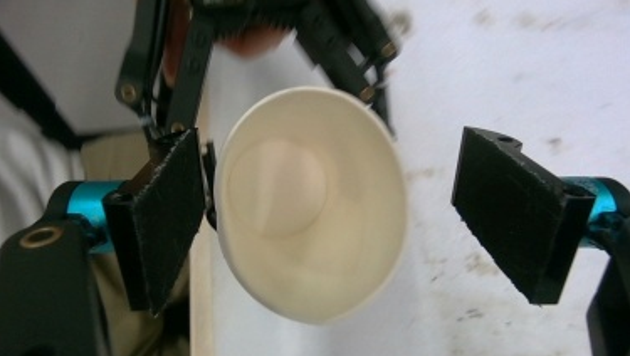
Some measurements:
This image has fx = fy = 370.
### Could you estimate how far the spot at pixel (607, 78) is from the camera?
0.307 m

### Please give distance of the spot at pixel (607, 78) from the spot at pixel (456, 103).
0.131 m

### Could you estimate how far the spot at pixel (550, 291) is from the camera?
0.078 m

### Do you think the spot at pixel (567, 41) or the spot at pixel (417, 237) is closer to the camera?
the spot at pixel (417, 237)

